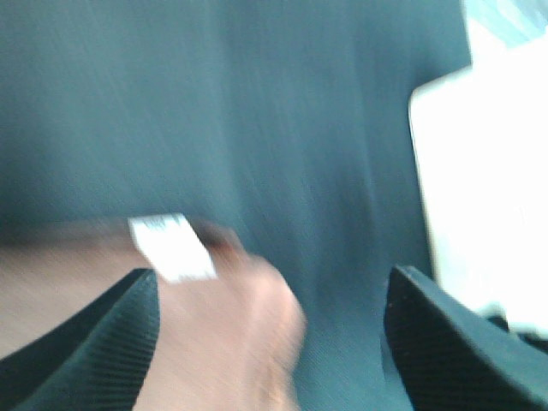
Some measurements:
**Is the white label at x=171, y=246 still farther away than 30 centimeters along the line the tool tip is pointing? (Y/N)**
N

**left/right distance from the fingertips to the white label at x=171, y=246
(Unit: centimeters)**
5.7 centimeters left, approximately.

